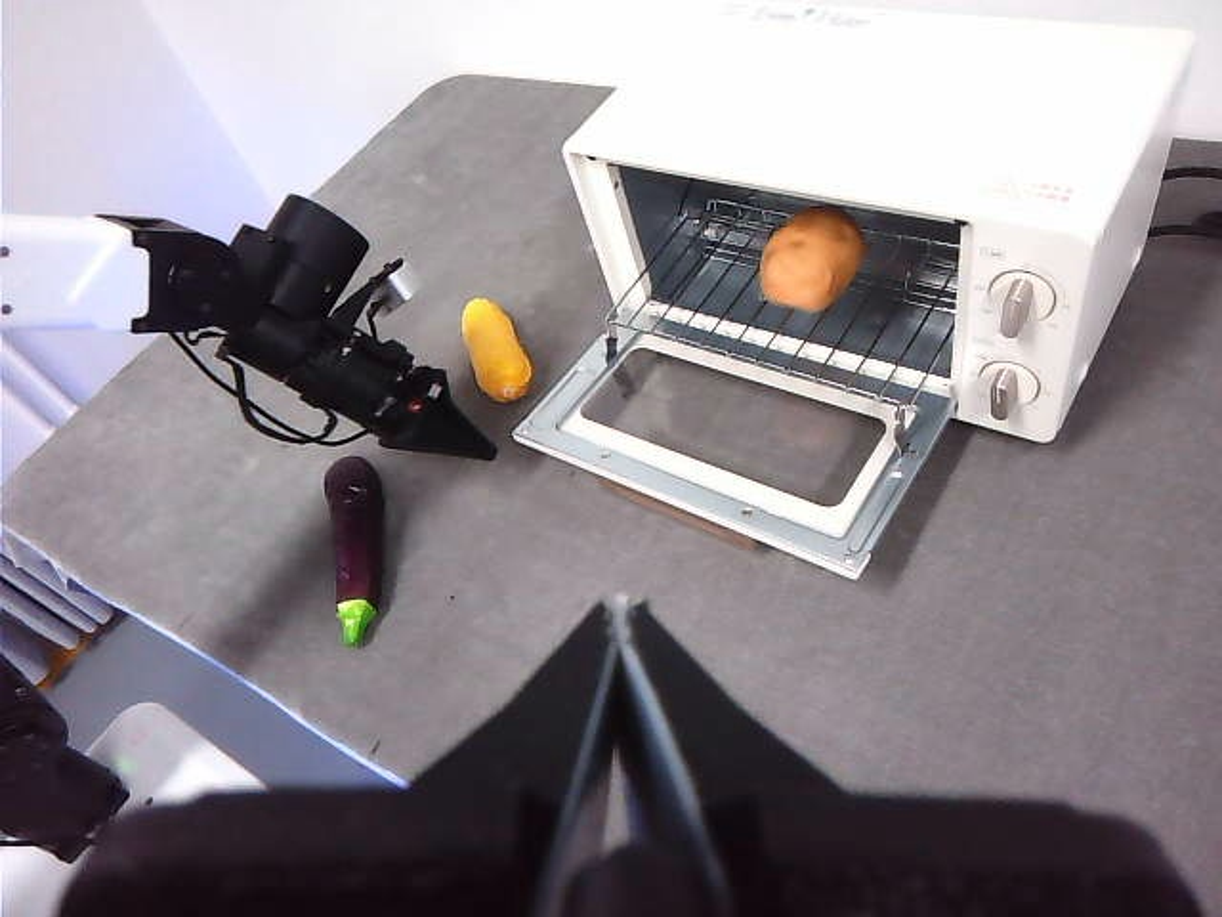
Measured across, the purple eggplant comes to 3.5 centimetres.
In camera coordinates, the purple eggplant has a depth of 67.3 centimetres.
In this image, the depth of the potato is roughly 58.7 centimetres.
